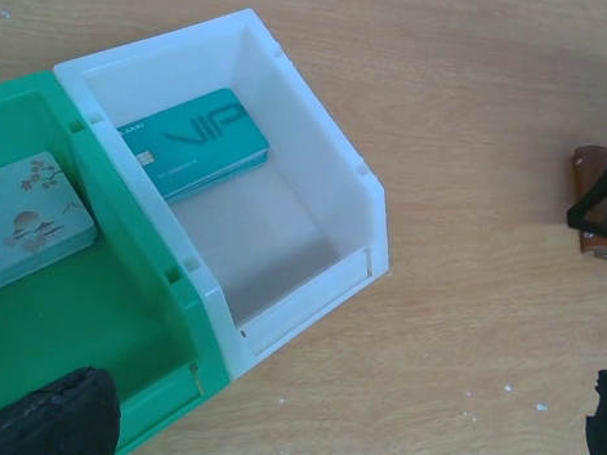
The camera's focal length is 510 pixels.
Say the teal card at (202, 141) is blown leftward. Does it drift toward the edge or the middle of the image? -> the edge
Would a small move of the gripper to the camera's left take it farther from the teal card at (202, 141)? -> no
